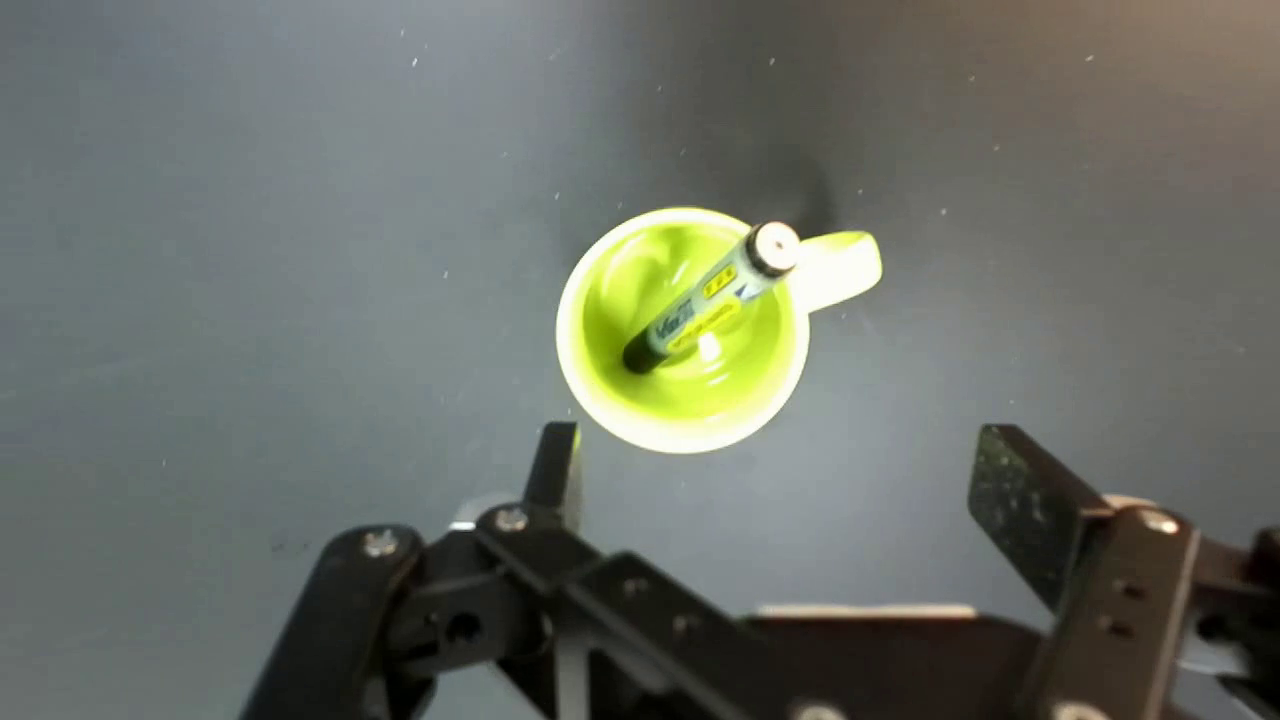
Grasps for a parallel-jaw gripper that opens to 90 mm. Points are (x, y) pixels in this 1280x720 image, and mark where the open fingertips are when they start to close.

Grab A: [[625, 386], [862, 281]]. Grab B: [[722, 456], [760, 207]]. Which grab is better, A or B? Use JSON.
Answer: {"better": "B", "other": "slips"}

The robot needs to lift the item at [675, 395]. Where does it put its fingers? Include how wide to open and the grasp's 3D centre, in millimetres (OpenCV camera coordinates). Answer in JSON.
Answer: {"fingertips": [[733, 204], [733, 458]], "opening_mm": 90, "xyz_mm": [31, -10, 255]}

